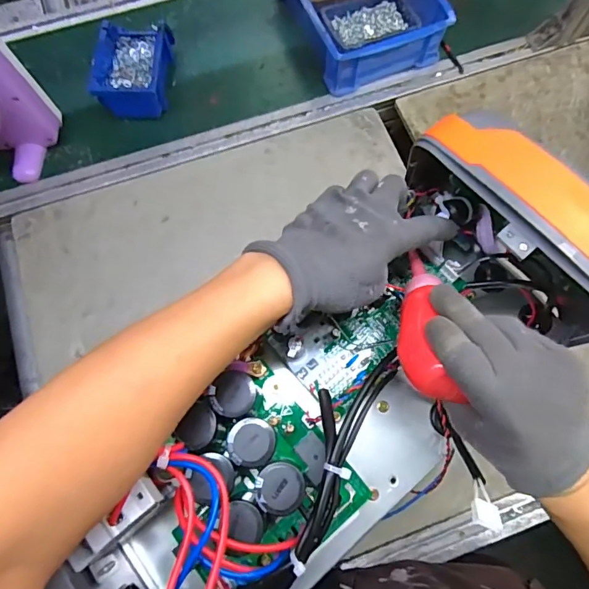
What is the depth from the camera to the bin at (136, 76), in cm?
71.6
